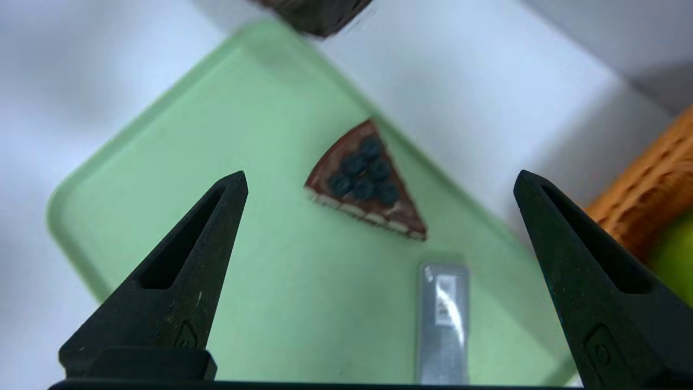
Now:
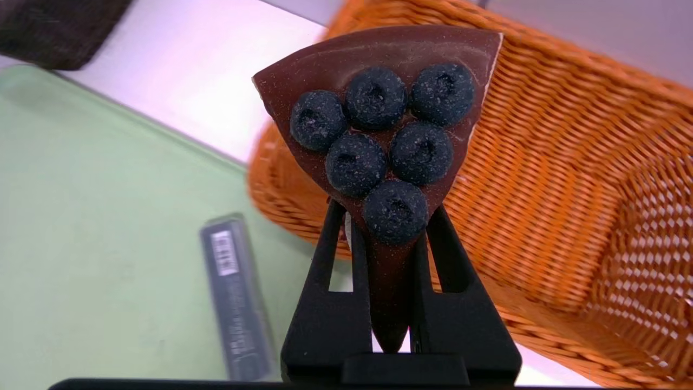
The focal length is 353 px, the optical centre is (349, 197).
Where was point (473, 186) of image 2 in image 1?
out of view
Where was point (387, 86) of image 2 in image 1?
moved
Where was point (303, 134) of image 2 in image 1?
moved
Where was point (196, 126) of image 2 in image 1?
[441, 140]
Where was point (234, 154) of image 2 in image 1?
[476, 186]
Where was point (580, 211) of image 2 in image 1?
out of view
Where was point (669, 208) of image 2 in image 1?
out of view
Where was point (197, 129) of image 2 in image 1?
[441, 143]
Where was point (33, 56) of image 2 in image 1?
[310, 18]
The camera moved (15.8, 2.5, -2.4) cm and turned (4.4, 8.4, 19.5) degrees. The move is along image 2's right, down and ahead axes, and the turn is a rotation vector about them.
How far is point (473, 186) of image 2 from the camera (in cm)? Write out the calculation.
Same point in image 1: out of view, so can't triangulate
Depth ≈ 29.3 cm
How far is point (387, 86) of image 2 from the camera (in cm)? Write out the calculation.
Same point in image 1: it moved, so can't triangulate
Depth ≈ 8.4 cm
